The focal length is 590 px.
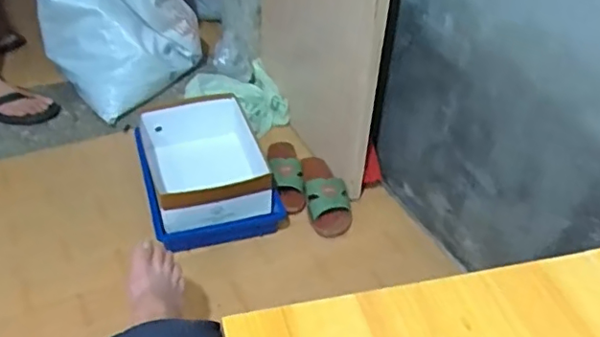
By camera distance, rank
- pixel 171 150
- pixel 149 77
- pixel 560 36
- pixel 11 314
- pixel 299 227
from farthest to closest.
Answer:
pixel 149 77 > pixel 171 150 > pixel 299 227 > pixel 11 314 > pixel 560 36

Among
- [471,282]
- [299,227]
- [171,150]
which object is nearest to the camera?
[471,282]

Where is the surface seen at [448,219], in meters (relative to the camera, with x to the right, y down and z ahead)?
(0.284, 0.098, 1.129)

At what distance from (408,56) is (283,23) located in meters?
0.412

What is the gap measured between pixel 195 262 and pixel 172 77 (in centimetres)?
55.9

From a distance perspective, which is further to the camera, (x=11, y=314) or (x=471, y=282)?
(x=11, y=314)

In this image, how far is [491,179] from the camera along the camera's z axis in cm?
99.3

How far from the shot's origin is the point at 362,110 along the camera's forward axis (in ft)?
3.604

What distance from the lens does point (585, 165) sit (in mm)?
799

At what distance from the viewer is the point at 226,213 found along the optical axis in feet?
3.683

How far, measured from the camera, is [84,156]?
1.199 metres

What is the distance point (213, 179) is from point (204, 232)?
21.5 cm

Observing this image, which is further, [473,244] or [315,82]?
[315,82]

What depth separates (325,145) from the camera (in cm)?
131.6

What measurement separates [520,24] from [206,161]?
28.57 inches

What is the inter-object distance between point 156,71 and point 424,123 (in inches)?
27.27

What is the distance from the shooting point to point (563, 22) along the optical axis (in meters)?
0.781

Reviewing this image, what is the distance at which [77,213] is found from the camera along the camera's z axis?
1.134 m

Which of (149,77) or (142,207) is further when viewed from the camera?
(149,77)

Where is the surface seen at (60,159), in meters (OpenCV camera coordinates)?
(-0.496, -0.019, 1.221)

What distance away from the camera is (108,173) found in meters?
1.203

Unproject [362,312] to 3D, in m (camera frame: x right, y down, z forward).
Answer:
(0.043, 0.099, 0.403)

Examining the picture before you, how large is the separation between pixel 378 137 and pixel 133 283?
0.644m
